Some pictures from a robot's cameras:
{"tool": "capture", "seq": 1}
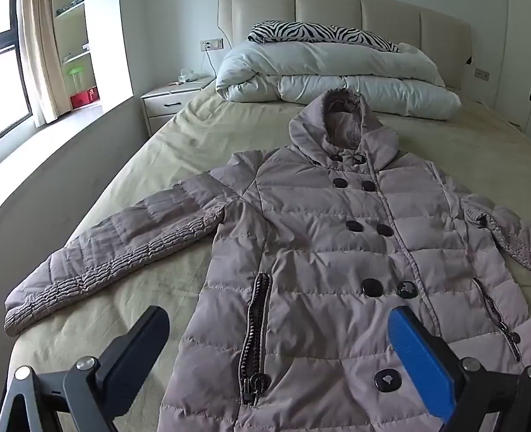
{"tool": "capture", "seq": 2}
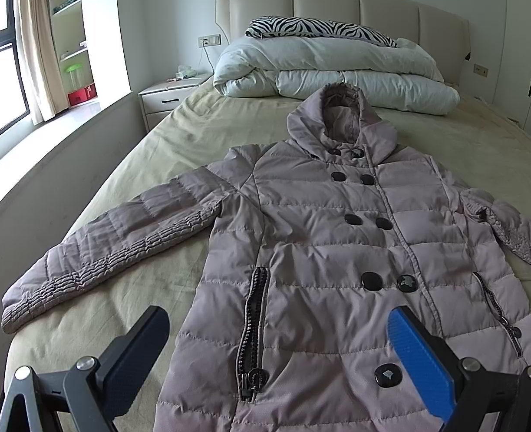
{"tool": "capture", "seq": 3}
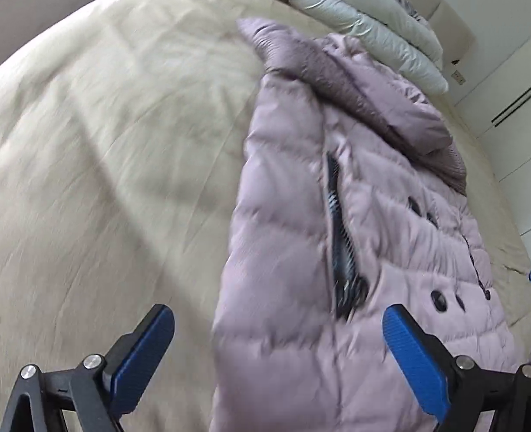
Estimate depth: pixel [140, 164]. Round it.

roughly 17 centimeters

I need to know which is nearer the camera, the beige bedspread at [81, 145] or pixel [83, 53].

the beige bedspread at [81, 145]

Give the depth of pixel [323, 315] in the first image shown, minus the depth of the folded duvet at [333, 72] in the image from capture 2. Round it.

-58 centimeters

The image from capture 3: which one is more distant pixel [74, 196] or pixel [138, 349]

pixel [74, 196]

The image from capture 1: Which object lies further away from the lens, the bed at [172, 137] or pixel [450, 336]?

the bed at [172, 137]

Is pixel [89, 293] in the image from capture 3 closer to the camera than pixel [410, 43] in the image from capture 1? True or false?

true

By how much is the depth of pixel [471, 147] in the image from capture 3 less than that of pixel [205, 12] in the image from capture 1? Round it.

51 centimeters

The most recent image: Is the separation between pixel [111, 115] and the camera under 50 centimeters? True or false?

true

